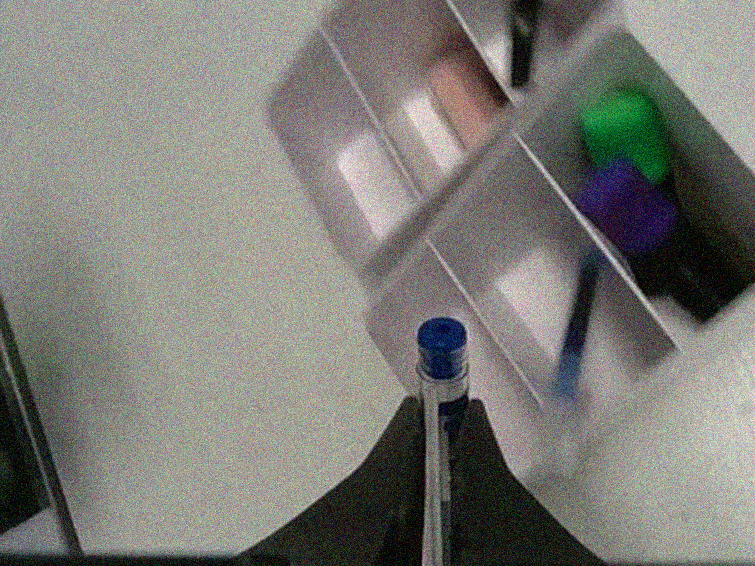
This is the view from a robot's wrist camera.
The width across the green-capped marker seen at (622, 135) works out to 1 inch.
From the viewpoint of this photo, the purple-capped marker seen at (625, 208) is 11 inches away.
